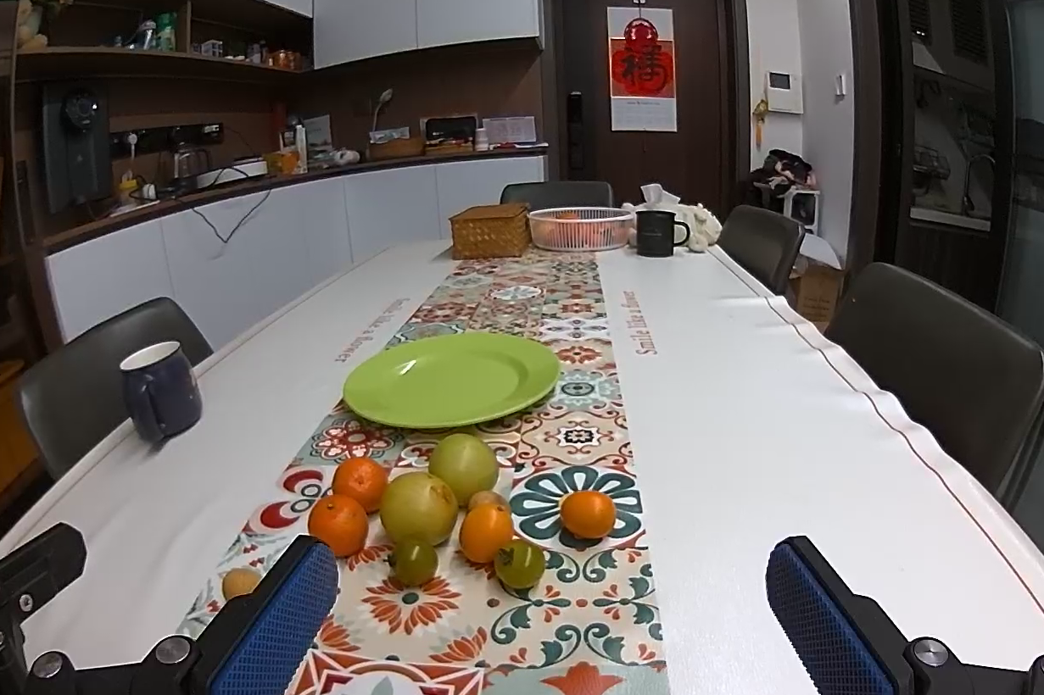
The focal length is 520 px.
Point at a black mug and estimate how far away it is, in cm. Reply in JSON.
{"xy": [160, 391], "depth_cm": 42.5}
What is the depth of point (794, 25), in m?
1.904
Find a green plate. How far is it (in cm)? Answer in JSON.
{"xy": [461, 379], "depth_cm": 54.2}
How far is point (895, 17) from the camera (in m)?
1.314
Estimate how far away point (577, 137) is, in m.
2.400
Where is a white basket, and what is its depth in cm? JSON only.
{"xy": [570, 226], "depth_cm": 112.6}
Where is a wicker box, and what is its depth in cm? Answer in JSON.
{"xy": [485, 230], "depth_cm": 110.8}
